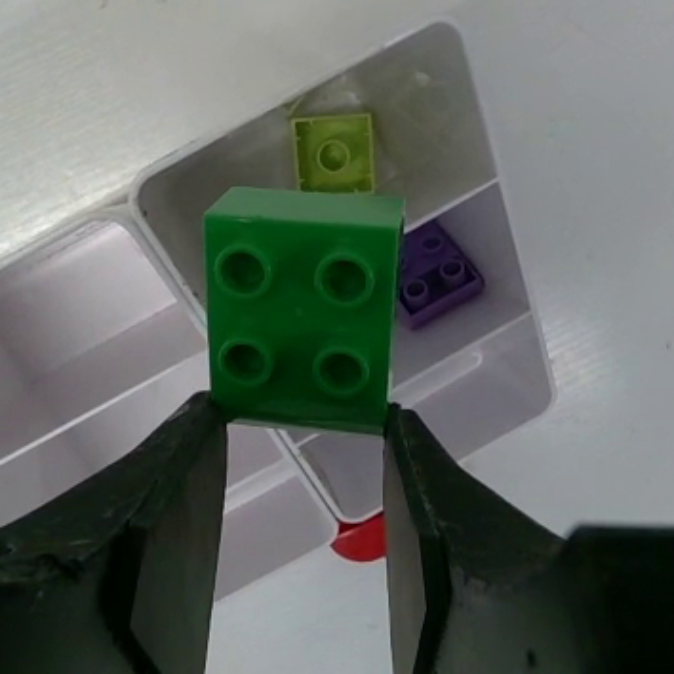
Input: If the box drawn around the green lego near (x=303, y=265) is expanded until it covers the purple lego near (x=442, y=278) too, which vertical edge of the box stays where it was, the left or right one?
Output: left
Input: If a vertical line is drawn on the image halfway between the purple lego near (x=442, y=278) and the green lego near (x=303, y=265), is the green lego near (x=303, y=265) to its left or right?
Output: left
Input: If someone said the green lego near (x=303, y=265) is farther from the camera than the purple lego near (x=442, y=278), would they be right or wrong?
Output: wrong
